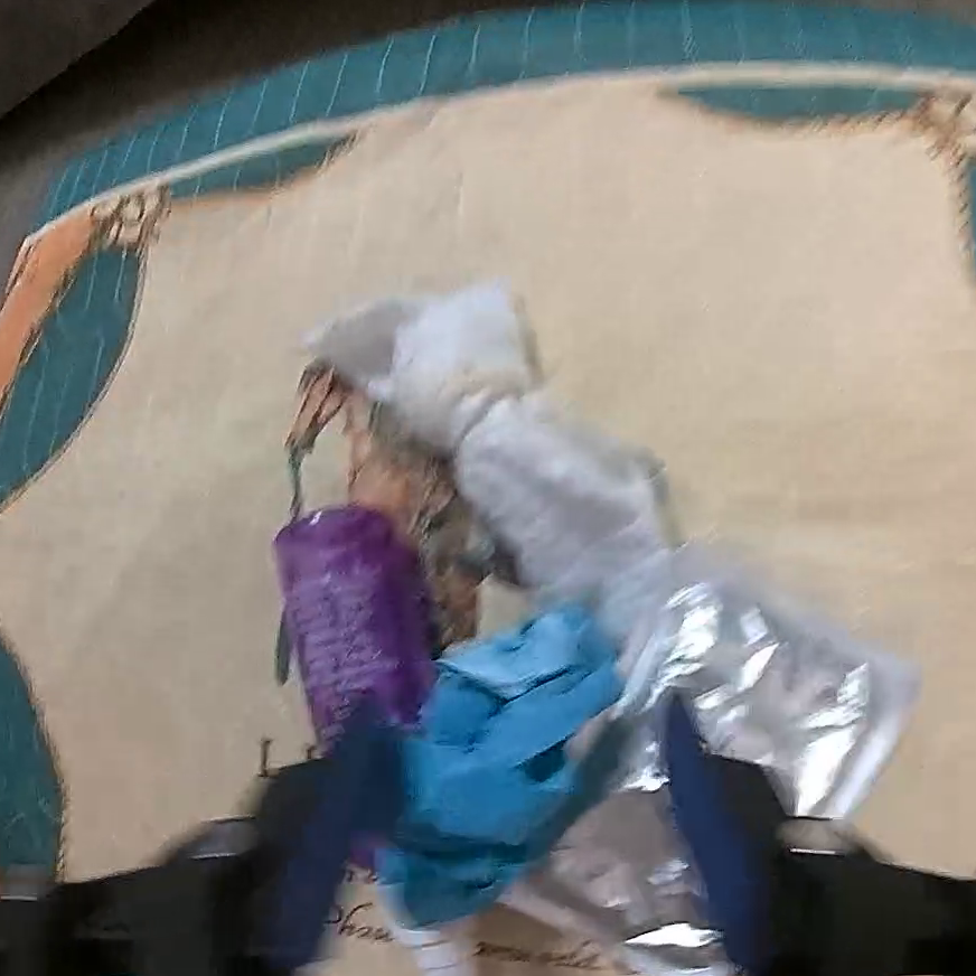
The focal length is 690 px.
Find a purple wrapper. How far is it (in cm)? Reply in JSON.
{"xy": [352, 584], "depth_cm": 15.7}
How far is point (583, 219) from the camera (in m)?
0.19
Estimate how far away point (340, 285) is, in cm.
20.7
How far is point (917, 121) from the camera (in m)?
0.16
